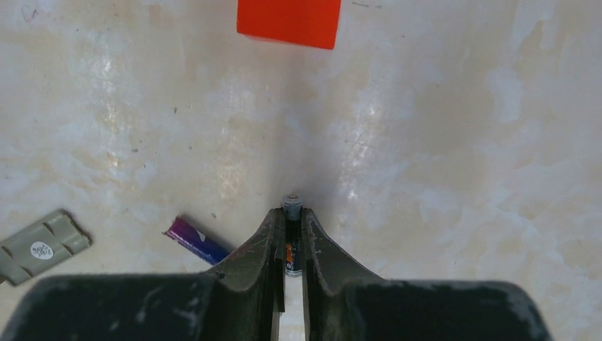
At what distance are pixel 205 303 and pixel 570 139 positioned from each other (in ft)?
0.58

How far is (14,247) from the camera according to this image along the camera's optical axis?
162mm

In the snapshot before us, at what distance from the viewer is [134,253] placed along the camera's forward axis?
163 mm

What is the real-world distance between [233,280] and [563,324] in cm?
21.4

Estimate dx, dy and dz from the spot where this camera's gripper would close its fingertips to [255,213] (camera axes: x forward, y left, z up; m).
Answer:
(0.006, 0.019, 0.000)

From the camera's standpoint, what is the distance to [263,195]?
152 millimetres

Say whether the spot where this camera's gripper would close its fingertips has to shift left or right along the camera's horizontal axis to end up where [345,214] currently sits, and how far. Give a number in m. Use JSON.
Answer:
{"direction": "right", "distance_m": 0.026}

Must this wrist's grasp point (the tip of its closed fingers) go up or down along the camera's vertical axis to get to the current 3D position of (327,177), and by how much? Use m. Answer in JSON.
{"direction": "up", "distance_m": 0.018}

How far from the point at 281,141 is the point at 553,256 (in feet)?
0.52

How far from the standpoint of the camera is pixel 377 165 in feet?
0.48

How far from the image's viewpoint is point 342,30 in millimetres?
128

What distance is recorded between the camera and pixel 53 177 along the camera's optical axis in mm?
149

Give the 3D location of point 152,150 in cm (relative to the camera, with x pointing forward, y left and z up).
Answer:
(14.5, 7.0, 1.0)

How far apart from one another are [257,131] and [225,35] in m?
0.04

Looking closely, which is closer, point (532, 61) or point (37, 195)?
point (532, 61)

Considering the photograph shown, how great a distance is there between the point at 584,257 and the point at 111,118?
0.25 m

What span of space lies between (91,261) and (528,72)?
23.5 cm

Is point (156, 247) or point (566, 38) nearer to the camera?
point (566, 38)

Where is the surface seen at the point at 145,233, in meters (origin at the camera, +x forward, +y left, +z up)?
(0.159, 0.081, -0.032)

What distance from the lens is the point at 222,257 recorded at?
0.16 meters

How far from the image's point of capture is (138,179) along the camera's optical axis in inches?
5.88

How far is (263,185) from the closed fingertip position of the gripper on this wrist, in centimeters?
2.0

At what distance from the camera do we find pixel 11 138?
0.14 m

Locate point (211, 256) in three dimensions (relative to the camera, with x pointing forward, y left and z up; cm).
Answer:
(15.5, 4.5, -4.2)
